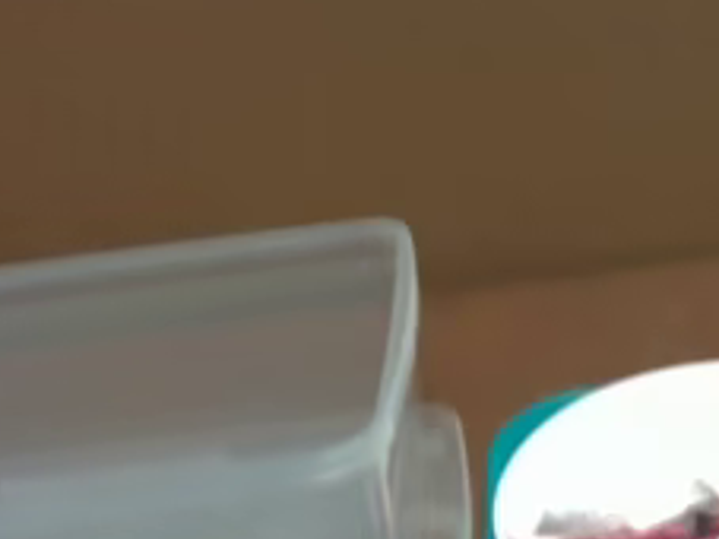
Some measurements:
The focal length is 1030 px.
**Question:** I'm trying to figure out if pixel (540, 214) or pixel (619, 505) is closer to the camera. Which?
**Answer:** Pixel (619, 505).

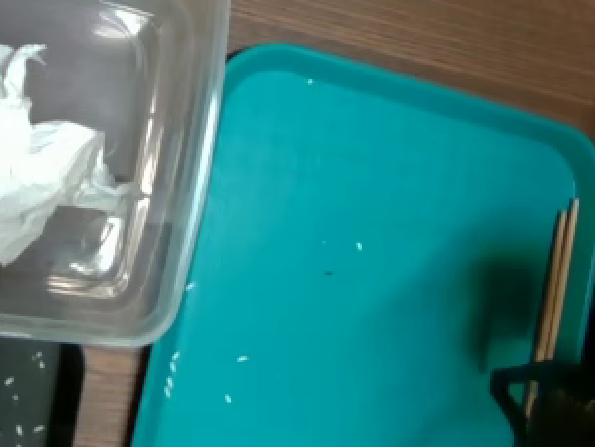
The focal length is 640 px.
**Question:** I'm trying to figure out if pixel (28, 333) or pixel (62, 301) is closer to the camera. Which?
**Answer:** Pixel (28, 333).

